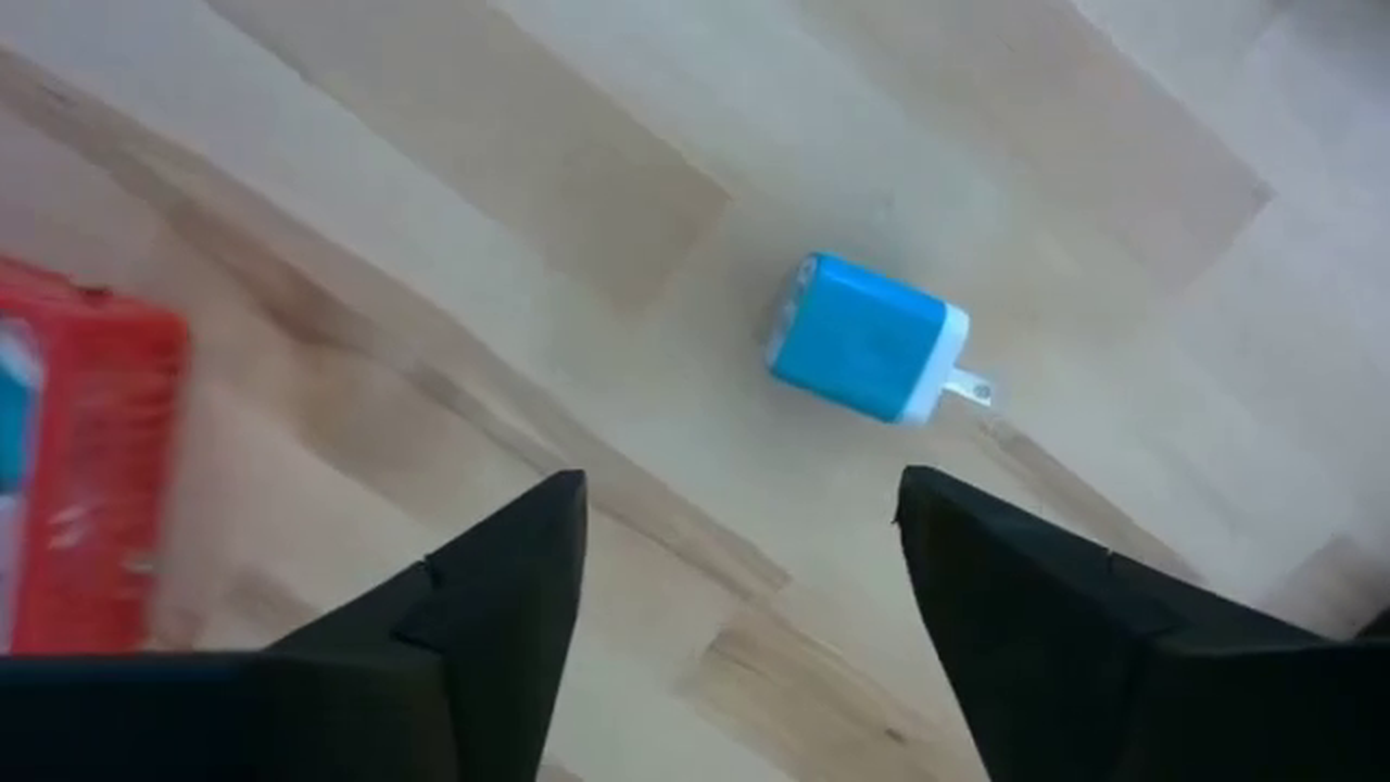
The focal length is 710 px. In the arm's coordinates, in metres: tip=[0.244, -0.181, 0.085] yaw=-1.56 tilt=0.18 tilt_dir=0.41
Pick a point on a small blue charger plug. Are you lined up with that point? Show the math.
Small blue charger plug: at (867, 339)
Going straight down, the gripper lands at: (754, 390)
Gap right in the image ~ 0.026 m
Gap up in the image ~ 0.019 m
Image right, in the arm's axes = (cos(yaw), sin(yaw)) = (cos(-1.56), sin(-1.56)) = (0.011, -1.000)
Image up, in the arm's axes = (-sin(yaw), cos(yaw)) = (1.000, 0.011)
Move = gap right * image right + gap up * image up = 0.026 * (0.011, -1.000) + 0.019 * (1.000, 0.011) = (0.019, -0.026) m
Target = tip + move = (0.244, -0.181) + (0.019, -0.026) = (0.263, -0.207) m
Distance to move = sqrt(0.019**2 + (-0.026)**2) = 0.032 m
Lined up (within 0.02 m)? 0.032 >= 0.02, so no
